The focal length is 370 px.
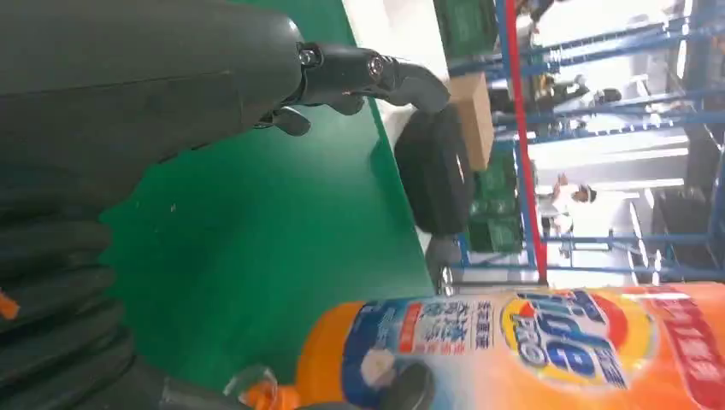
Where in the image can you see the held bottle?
(530,351)

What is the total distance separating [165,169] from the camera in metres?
0.326

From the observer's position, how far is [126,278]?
0.290 m

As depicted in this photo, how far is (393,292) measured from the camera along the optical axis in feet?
2.269

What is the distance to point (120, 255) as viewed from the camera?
28.7 centimetres
